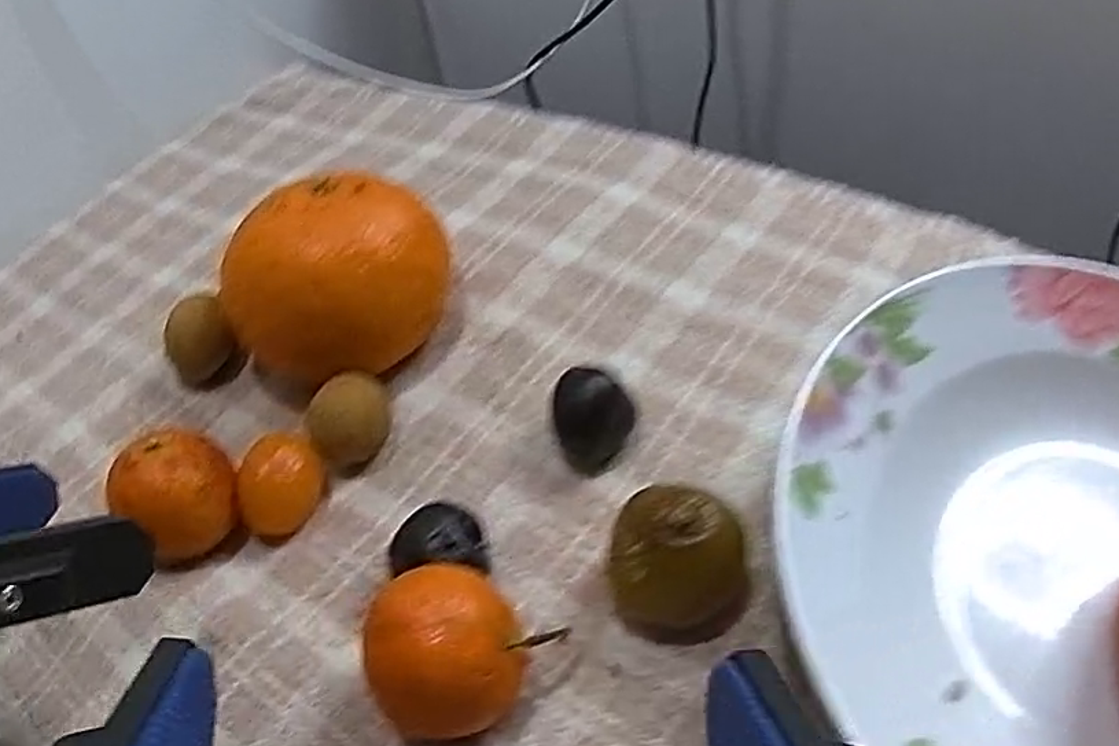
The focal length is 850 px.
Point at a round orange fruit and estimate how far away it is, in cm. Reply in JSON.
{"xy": [169, 480], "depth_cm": 21.8}
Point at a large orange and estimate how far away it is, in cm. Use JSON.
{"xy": [337, 268], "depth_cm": 23.6}
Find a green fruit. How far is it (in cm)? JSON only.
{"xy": [680, 579], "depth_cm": 17.7}
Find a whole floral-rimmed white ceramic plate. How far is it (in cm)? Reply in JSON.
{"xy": [978, 443], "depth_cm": 19.2}
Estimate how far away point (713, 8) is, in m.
0.416
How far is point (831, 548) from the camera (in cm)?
16.5
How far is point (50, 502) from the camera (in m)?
0.217
